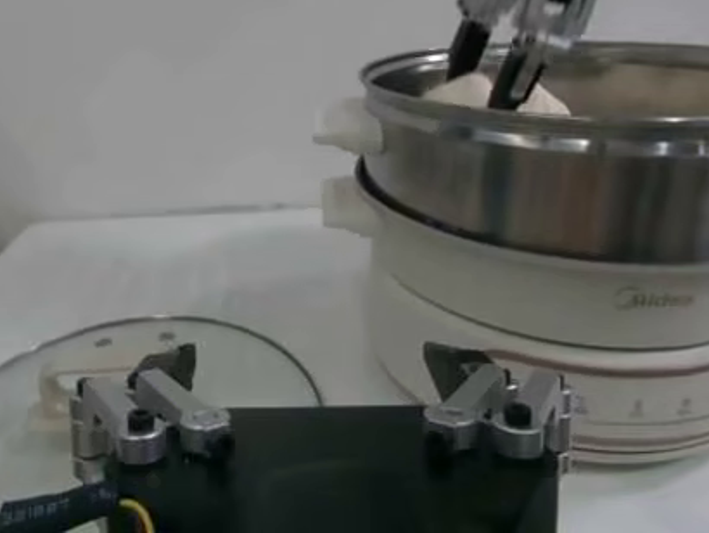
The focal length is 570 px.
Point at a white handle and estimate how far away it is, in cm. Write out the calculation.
Pixel: (348, 128)
Edges: (317, 126), (381, 126)
Span in pixels = 381 - 317 = 64 px
True span ≈ 4.3 cm
Distance = focal length · true span / span in pixels = 570 · 4.3 / 64 = 38.3 cm
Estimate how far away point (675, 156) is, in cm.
25.8
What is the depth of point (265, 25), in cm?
65.8
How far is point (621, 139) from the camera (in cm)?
26.1
